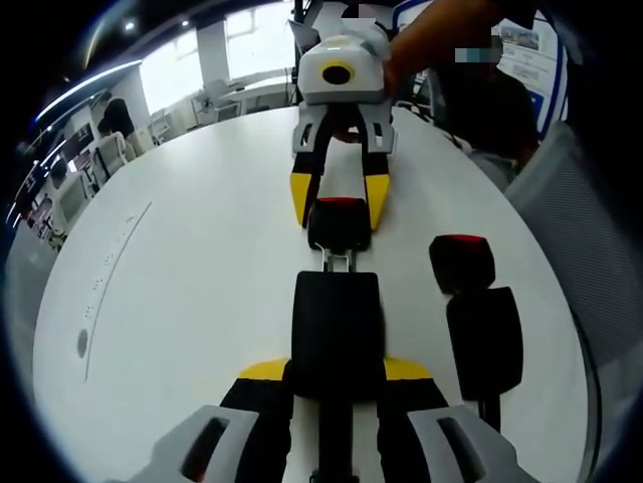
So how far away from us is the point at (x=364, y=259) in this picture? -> 0.170 m
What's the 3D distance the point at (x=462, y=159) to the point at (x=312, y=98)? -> 0.278 m
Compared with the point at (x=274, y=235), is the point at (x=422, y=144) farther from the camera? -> Yes
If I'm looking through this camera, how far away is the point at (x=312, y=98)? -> 0.168 m
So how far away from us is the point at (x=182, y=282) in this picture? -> 0.160 m
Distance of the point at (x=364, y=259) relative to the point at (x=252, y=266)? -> 0.092 m
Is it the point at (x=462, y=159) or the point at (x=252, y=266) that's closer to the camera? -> The point at (x=252, y=266)
